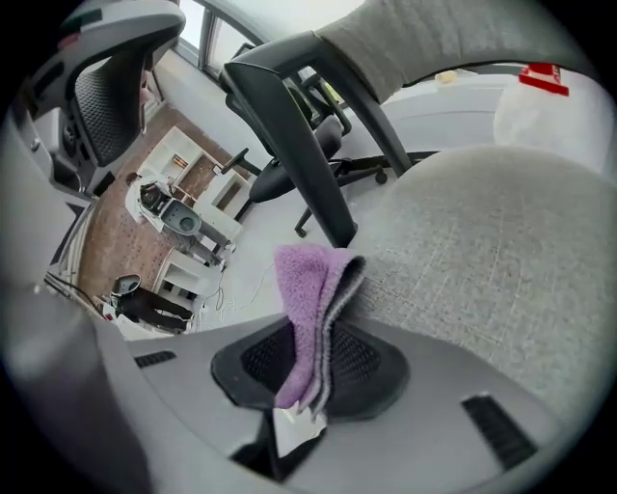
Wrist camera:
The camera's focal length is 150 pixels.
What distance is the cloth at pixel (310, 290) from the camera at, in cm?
Approx. 9.1 cm
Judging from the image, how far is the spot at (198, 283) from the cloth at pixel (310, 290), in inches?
Approx. 97.6 in
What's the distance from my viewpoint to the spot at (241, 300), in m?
Approx. 1.078 m
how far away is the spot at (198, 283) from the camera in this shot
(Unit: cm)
Approx. 178.4 cm
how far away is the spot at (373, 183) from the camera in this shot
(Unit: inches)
Approx. 34.1 in
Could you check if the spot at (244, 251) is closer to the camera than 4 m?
Yes
